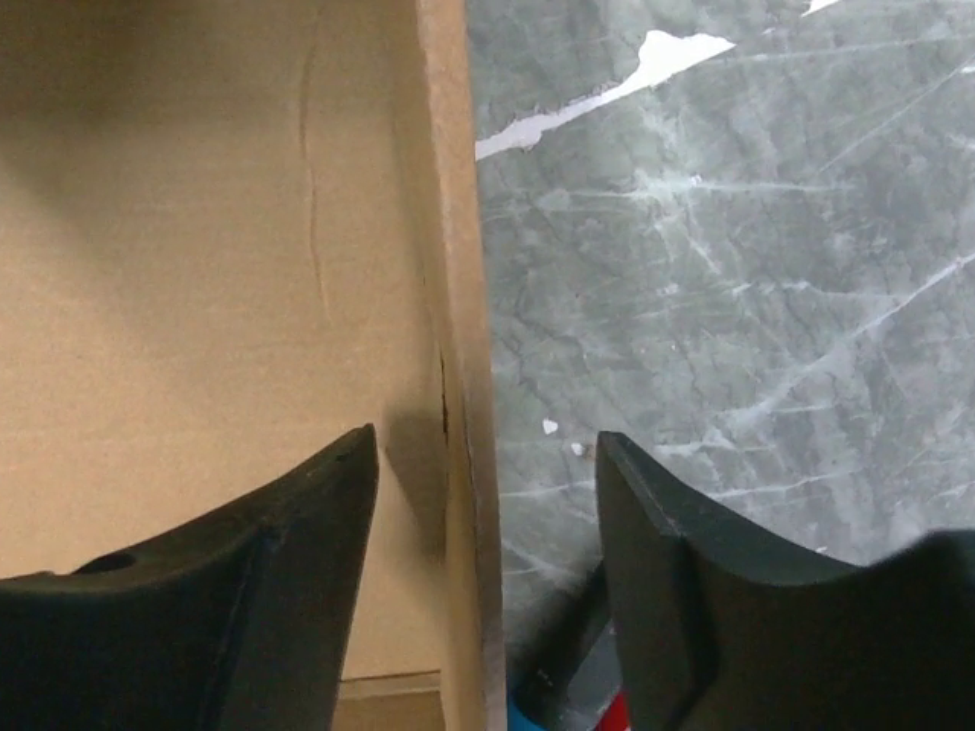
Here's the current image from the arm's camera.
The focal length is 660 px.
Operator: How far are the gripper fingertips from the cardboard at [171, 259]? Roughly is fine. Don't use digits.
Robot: Eight centimetres
